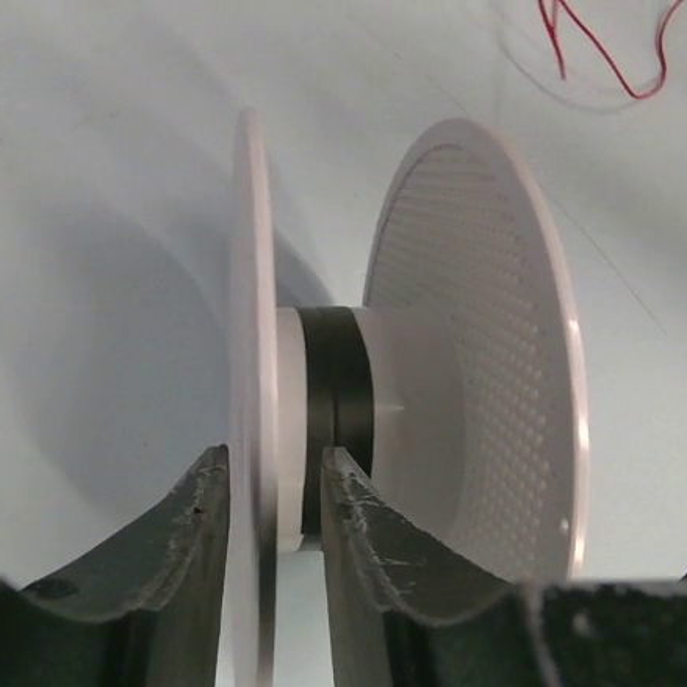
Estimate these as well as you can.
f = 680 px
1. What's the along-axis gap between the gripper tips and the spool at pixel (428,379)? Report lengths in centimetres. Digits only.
4.6
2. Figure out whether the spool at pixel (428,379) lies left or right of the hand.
right
